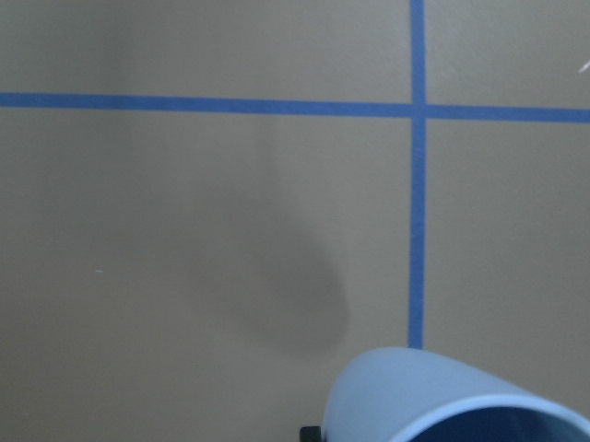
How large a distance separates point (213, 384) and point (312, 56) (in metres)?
0.228

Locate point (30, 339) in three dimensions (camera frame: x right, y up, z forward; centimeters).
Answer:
(-17.1, -7.5, 27.6)

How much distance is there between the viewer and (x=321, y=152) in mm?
289

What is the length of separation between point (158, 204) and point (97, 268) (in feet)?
0.187

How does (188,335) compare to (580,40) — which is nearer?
(188,335)

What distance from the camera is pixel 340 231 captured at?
0.285 meters

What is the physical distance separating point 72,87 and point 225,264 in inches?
6.23

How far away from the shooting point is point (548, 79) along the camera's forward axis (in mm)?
296

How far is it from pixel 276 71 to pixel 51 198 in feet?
0.564

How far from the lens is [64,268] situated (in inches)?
10.99

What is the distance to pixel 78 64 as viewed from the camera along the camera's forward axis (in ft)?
0.949

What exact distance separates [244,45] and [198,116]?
58mm

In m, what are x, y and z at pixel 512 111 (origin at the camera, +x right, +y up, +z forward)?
(0.149, 0.077, 0.294)

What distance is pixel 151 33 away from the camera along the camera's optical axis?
0.292 meters

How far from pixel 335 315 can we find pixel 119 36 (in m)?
0.238

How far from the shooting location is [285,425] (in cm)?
27.6

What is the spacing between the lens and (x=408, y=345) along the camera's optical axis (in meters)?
0.281

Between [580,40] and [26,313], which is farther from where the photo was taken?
[580,40]

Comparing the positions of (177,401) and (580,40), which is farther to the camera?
(580,40)

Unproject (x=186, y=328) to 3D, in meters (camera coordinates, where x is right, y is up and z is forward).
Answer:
(-0.070, -0.068, 0.278)

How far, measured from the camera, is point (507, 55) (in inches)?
11.69
